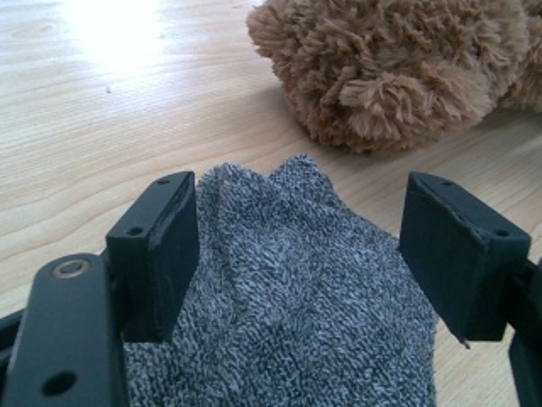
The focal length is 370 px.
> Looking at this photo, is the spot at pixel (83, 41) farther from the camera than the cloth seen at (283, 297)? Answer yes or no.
yes
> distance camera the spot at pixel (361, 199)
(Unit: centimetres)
Roughly 21.7 cm from the viewpoint.
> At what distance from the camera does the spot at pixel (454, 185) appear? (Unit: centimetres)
Roughly 9.5 cm.
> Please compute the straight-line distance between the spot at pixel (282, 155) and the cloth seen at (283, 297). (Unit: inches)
It comes to 4.3 in.
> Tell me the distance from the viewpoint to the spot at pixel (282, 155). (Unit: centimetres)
Maybe 23.0 cm.
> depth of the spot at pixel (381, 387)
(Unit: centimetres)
About 13.4 cm.
